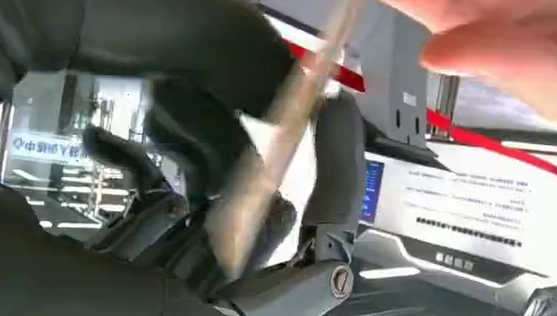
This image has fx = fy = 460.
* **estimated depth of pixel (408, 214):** 27.2 ft
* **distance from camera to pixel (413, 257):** 26.5 ft
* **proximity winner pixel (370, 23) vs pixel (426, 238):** pixel (370, 23)
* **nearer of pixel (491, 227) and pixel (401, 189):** pixel (491, 227)
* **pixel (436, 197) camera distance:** 25.9 ft
